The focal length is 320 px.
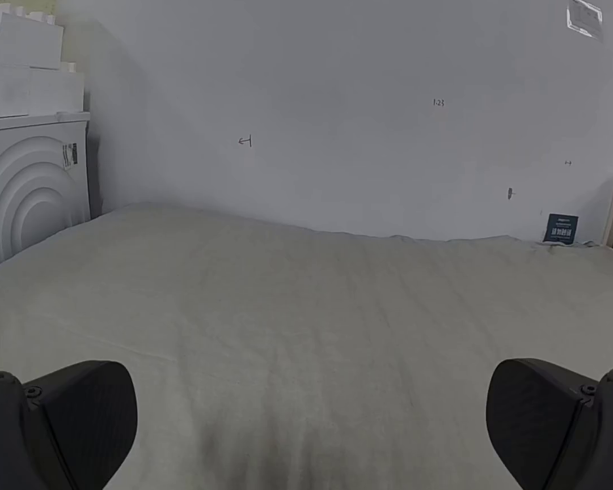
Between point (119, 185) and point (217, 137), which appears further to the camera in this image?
point (119, 185)

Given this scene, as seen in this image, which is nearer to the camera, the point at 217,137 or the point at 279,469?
the point at 279,469

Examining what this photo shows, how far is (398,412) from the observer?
14.44 inches

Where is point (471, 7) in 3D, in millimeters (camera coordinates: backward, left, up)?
(-798, -572, 799)

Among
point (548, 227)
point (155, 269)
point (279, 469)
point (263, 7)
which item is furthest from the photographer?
point (548, 227)

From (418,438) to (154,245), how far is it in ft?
2.298

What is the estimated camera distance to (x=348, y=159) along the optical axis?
102.4cm

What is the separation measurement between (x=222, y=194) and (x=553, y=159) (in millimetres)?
1257

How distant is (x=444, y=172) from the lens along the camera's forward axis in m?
1.018

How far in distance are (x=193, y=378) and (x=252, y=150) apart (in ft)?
2.662

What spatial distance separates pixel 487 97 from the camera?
35.97 inches

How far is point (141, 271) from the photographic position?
0.623 meters

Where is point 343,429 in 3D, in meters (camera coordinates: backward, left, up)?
(-0.342, -0.042, -0.218)

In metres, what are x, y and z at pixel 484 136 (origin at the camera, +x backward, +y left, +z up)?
(-0.963, -0.621, 0.364)

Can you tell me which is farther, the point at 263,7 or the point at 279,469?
the point at 263,7

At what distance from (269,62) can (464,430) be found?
1065mm

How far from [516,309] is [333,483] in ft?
1.770

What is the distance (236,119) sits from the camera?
1.001 m

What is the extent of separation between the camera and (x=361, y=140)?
99.9 cm

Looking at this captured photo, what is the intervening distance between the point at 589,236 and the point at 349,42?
50.95 inches

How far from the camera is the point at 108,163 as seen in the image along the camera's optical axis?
1084 millimetres

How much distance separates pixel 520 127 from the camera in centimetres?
93.8

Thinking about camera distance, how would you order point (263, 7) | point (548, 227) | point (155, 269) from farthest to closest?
point (548, 227)
point (263, 7)
point (155, 269)
